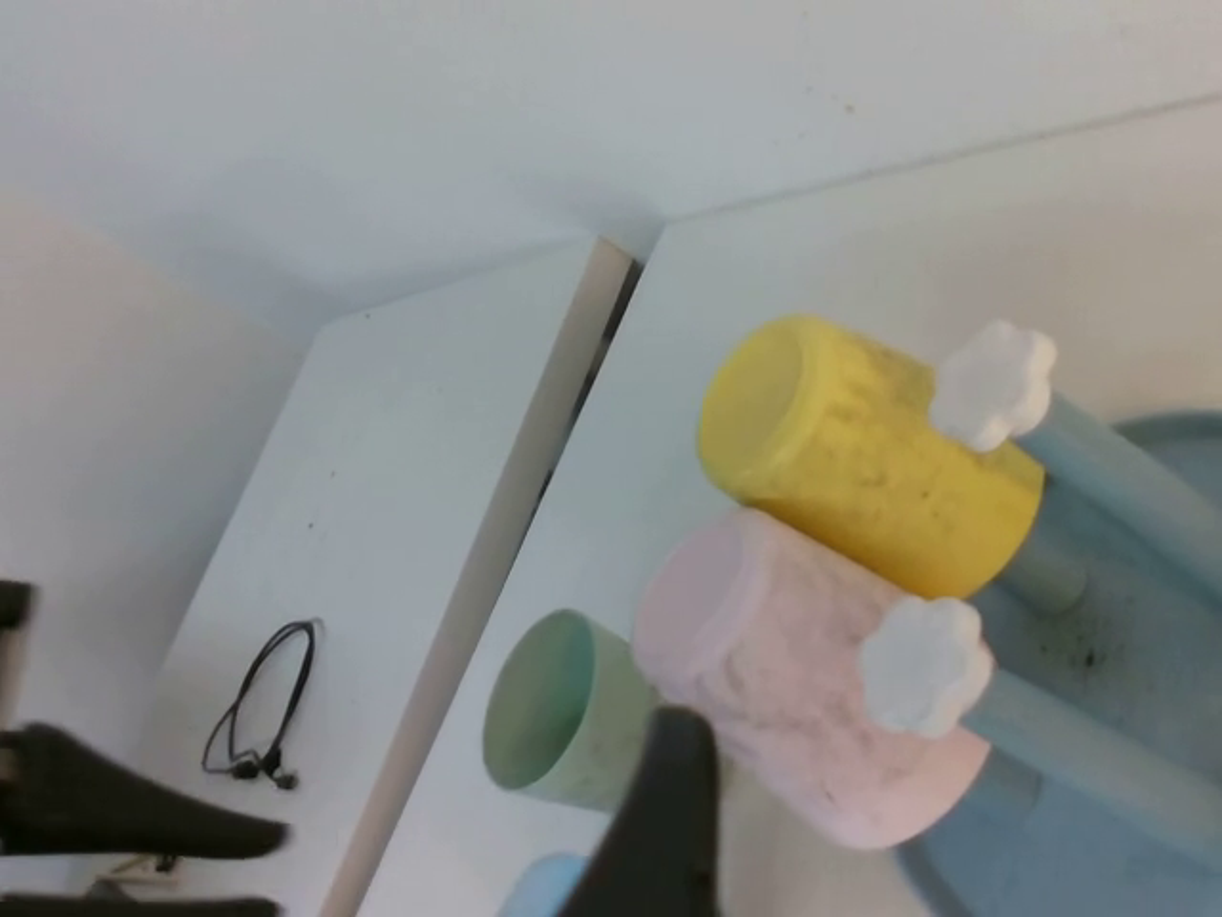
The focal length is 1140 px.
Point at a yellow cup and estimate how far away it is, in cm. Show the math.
Pixel: (816, 434)
Opposite edges: (719, 373), (1024, 536)
Span in pixels = √((1024 - 719)² + (536 - 373)²) = 346 px
Real span ≈ 10.4 cm
Distance = focal length · real span / span in pixels = 1140 · 10.4 / 346 = 34.3 cm
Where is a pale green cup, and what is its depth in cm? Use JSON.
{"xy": [569, 705], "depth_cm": 51.9}
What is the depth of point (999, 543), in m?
0.346
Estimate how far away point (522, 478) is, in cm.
82.0
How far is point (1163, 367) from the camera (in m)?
0.418
